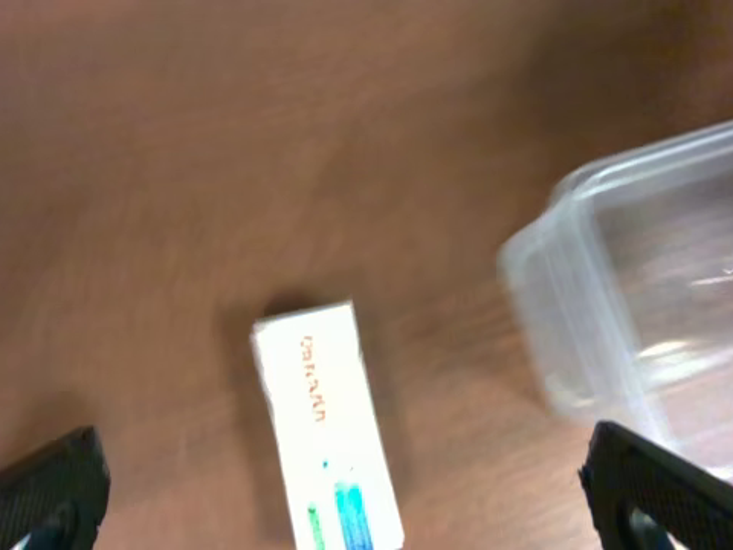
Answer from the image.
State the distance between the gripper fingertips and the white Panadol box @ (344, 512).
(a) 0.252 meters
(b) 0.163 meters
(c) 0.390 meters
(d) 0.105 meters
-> b
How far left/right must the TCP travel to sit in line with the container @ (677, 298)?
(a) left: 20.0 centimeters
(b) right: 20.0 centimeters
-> b
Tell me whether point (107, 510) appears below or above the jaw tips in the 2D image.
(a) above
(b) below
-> b
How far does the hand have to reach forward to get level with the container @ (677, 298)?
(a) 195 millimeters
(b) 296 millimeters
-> a
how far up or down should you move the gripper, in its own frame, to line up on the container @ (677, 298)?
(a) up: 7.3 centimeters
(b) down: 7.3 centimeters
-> b
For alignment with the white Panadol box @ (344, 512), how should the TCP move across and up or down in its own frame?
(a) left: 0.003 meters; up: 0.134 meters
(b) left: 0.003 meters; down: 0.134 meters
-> b
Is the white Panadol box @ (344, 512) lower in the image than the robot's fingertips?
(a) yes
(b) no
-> a
